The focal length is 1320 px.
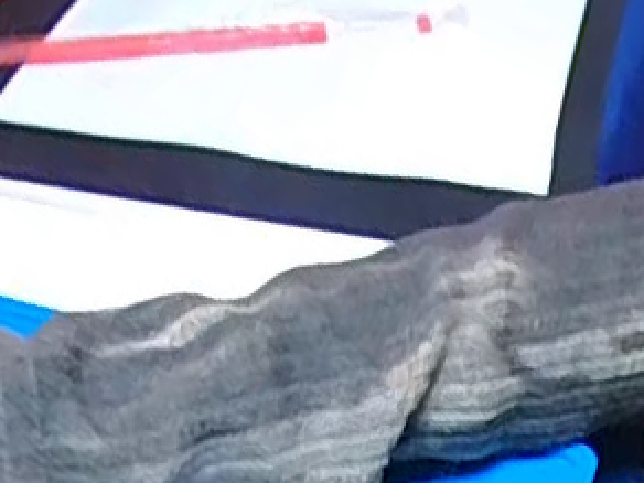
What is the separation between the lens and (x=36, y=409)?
0.250m

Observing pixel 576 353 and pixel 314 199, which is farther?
pixel 314 199

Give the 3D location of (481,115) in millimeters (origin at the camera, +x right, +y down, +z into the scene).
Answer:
(63, -50, 517)

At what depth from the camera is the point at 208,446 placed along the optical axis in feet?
0.878

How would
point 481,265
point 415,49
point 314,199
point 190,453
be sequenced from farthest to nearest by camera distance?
point 415,49
point 314,199
point 481,265
point 190,453

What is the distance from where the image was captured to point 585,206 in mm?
337

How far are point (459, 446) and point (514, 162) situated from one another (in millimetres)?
233

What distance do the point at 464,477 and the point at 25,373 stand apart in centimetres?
11.6

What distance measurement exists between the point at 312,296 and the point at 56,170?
17.9cm

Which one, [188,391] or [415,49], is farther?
[415,49]

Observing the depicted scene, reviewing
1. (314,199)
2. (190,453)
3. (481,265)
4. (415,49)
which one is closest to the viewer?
(190,453)

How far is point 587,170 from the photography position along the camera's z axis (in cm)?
42.4

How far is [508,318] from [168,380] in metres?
0.082

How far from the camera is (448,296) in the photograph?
0.296 meters

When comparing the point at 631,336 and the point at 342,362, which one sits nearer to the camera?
the point at 342,362

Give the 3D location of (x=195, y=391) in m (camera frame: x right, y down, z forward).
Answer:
(-0.025, 0.030, 0.267)

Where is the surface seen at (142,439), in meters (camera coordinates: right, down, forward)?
(-0.035, 0.039, 0.261)

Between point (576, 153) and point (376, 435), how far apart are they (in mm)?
180

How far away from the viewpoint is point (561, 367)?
0.308 m

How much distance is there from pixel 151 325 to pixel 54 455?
4.4cm

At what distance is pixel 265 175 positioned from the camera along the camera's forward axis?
43.0 centimetres

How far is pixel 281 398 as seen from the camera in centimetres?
27.5

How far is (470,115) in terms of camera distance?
1.703 feet
